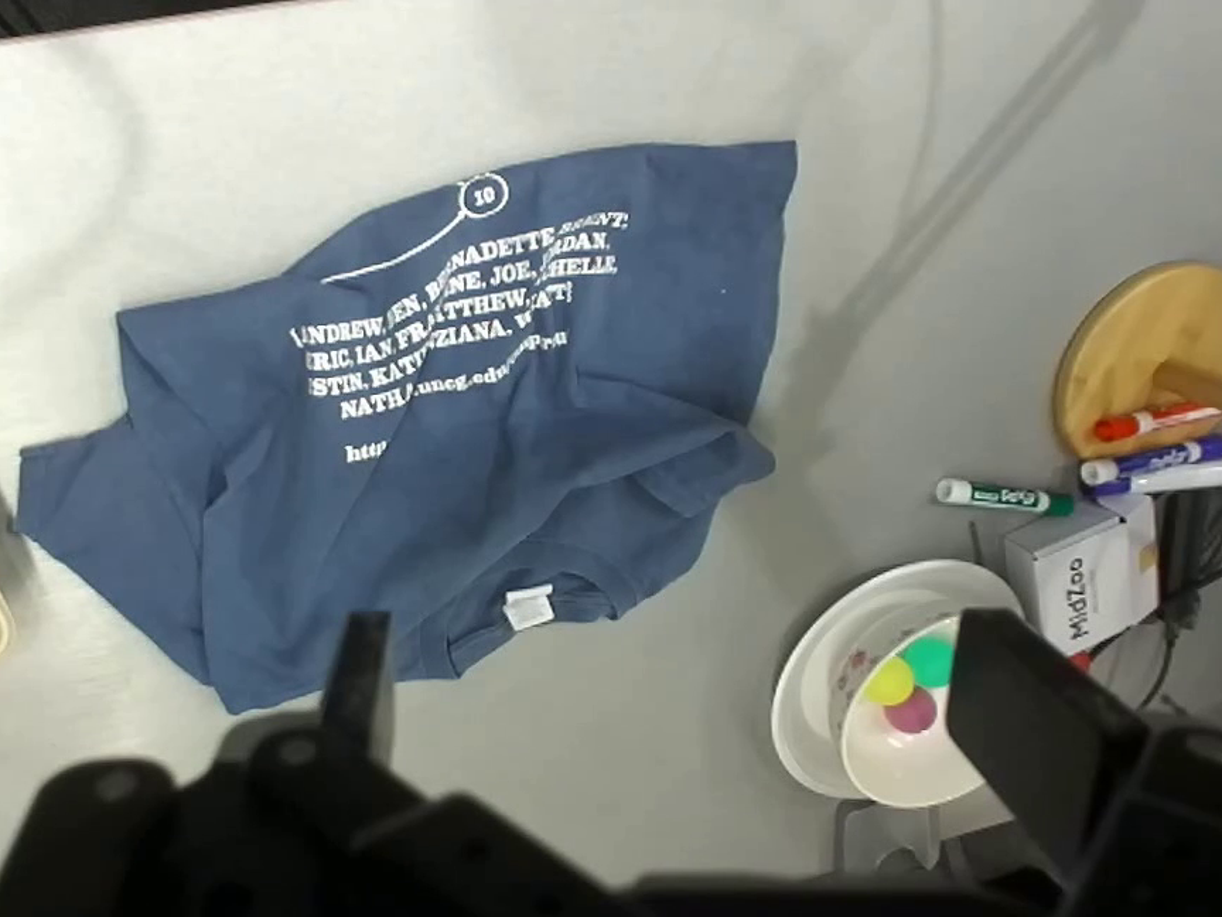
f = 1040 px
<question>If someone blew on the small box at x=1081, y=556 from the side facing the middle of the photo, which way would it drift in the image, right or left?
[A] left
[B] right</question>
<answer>[B]</answer>
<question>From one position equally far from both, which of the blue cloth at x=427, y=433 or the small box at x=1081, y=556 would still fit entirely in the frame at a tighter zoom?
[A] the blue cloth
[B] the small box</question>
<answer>[B]</answer>
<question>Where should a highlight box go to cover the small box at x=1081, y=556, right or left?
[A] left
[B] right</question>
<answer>[B]</answer>
